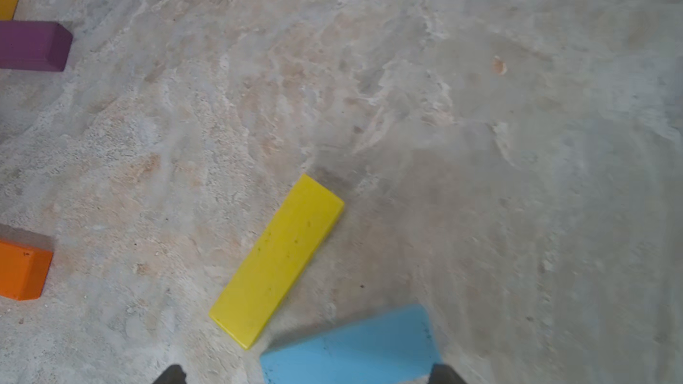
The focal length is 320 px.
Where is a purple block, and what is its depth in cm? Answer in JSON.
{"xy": [28, 45], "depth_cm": 23.5}
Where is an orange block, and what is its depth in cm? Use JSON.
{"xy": [2, 267], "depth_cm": 20.4}
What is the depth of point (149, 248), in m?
0.206
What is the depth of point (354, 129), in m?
0.199
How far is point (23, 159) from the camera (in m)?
0.237
